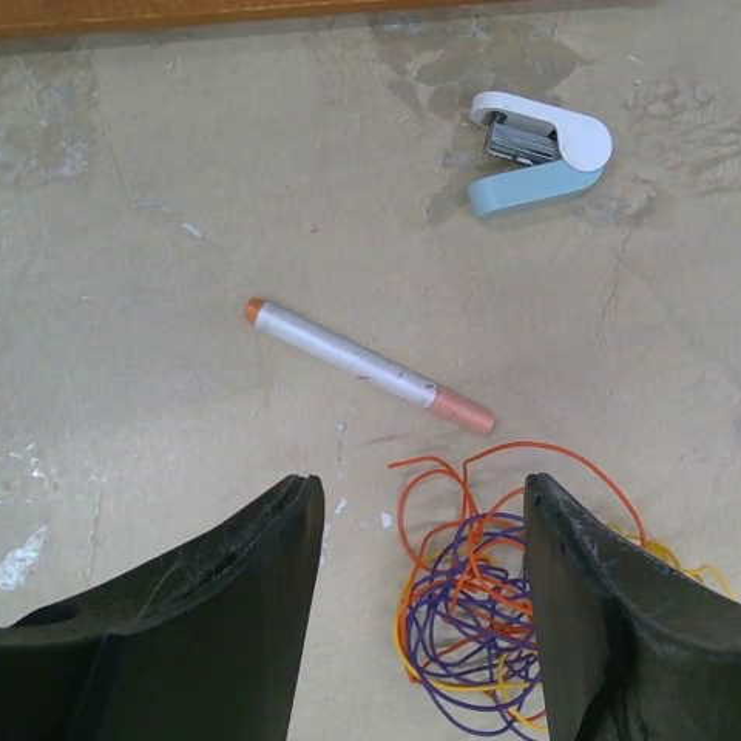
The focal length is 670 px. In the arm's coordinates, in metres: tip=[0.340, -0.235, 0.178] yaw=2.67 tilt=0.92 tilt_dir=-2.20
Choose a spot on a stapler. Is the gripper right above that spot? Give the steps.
Stapler: at (544, 138)
Where the gripper would land: (367, 458)
Error right in the image ~ 0.077 m
Error up in the image ~ 0.147 m
Image right, in the arm's axes = (cos(yaw), sin(yaw)) = (cos(2.67), sin(2.67)) = (-0.891, 0.454)
Image up, in the arm's axes = (-sin(yaw), cos(yaw)) = (-0.454, -0.891)
Move = error right * image right + error up * image up = 0.077 * (-0.891, 0.454) + 0.147 * (-0.454, -0.891) = (-0.135, -0.096) m
Goal = tip + move = (0.340, -0.235) + (-0.135, -0.096) = (0.205, -0.331) m
Distance to move = sqrt((-0.135)**2 + (-0.096)**2) = 0.166 m
Lined up (within 0.02 m)? 0.166 >= 0.02, so no
